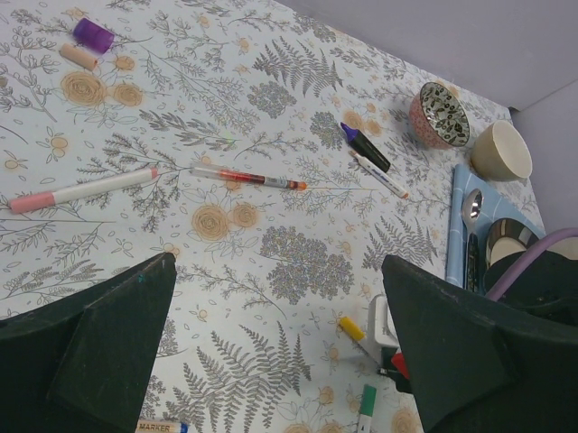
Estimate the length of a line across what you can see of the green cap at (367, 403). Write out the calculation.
Real size ≈ 3.0 cm
Endpoints: (365, 414), (371, 386)
Apparent size = √((371 - 365)² + (414 - 386)²) = 29 px
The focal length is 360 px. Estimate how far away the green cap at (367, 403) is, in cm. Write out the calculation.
Distance from the camera = focal length × real size / apparent size = 360 × 3.0 / 29 = 37.2 cm
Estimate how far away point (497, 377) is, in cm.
7.2
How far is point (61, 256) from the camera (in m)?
0.295
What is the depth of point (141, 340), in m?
0.115
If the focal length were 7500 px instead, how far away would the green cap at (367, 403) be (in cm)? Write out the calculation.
Distance from the camera = focal length × real size / apparent size = 7500 × 3.0 / 29 = 775.9 cm
